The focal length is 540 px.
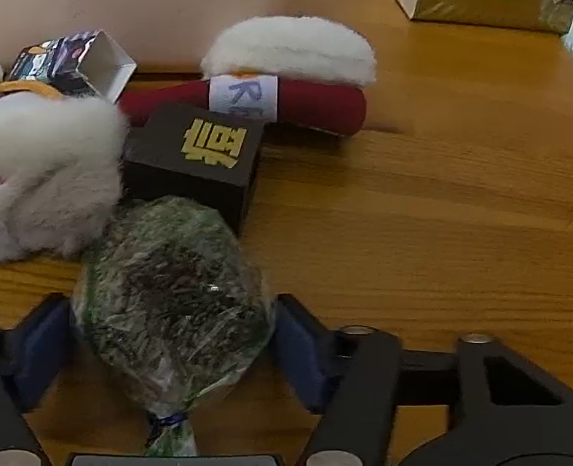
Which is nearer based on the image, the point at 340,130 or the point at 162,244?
the point at 162,244

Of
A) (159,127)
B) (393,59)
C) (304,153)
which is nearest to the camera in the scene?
(159,127)

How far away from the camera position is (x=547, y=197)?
0.22 meters

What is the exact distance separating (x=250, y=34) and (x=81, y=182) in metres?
0.08

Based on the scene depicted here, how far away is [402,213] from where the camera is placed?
0.672 feet

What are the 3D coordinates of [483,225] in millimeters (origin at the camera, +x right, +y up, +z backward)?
(79, 2, -207)

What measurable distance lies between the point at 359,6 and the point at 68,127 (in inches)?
8.42

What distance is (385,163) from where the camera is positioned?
0.22 metres

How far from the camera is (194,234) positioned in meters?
0.14

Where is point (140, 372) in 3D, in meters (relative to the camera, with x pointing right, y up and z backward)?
(-0.036, -0.036, -0.132)

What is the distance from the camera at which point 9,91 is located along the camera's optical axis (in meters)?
0.17

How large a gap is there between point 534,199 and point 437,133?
0.05 meters

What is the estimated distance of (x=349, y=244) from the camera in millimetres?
193

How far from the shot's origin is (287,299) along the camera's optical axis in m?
0.14

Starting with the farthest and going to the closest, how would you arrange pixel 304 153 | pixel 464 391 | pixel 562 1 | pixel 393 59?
pixel 562 1
pixel 393 59
pixel 304 153
pixel 464 391

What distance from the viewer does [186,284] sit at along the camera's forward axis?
14.0 cm

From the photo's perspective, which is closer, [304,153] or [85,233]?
[85,233]

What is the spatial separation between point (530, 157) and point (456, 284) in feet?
0.30

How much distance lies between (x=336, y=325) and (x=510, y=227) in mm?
90

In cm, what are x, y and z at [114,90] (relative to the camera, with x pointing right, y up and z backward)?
(-6.3, 5.2, -18.9)

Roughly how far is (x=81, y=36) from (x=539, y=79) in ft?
0.82

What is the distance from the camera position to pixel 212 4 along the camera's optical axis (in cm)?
19.9

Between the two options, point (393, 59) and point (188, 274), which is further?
point (393, 59)
